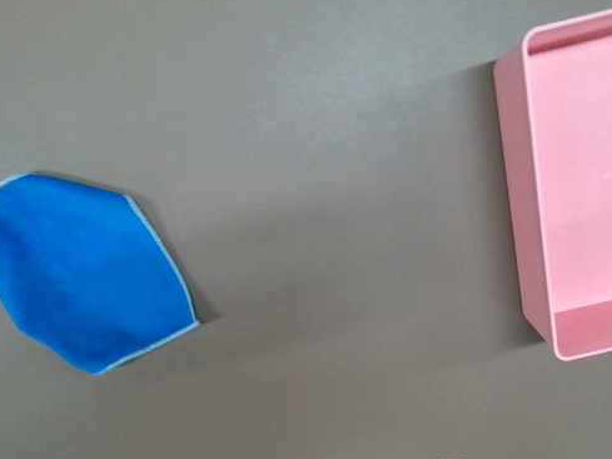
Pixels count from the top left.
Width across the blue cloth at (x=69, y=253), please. 9.6 in
